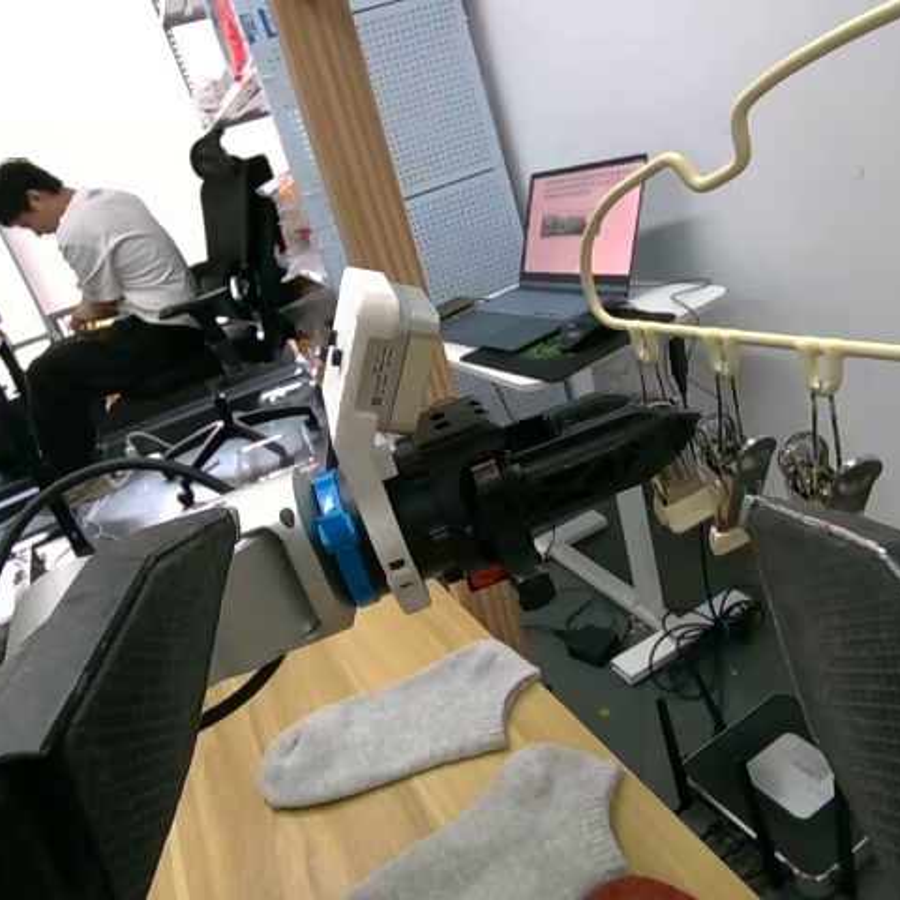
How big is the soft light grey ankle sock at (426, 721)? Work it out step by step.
True size ≈ 19.5 cm
Edge pixels: (262, 792), (538, 674)
Apparent size = sqrt((538 - 262)^2 + (792 - 674)^2) = 300 px
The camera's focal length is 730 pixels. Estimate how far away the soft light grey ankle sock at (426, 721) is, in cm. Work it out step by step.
Depth = focal length * true size / apparent size = 730 * 19.5 / 300 = 47.5 cm
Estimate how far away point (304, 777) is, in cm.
46.6
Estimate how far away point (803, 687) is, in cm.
9.2
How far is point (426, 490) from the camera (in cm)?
24.5
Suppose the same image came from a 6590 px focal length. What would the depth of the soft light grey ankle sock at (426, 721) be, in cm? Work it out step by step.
Depth = focal length * true size / apparent size = 6590 * 19.5 / 300 = 428.4 cm
